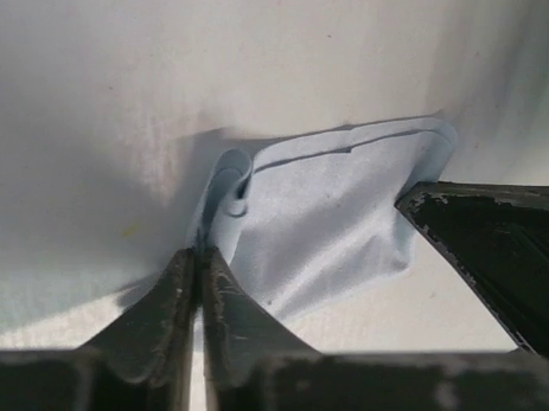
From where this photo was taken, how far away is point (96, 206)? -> 125 mm
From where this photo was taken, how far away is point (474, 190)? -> 188 mm
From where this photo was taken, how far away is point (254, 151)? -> 149 mm
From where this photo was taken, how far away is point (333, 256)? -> 191 mm
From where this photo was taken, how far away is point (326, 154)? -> 166 mm
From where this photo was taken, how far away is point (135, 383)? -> 41 mm
